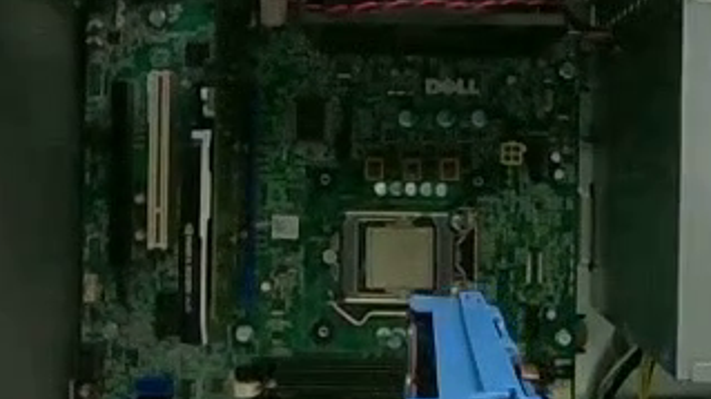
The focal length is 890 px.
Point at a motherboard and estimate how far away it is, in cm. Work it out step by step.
Position in the image: (281, 181)
Edge pixels: (84, 240), (577, 252)
Apparent size = sqrt((577 - 84)^2 + (252 - 240)^2) = 493 px
Actual size ≈ 24.2 cm
Distance = focal length * actual size / apparent size = 890 * 24.2 / 493 = 43.7 cm
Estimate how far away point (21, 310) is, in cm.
34.0
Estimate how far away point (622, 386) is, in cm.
44.1
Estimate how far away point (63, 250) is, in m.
0.406
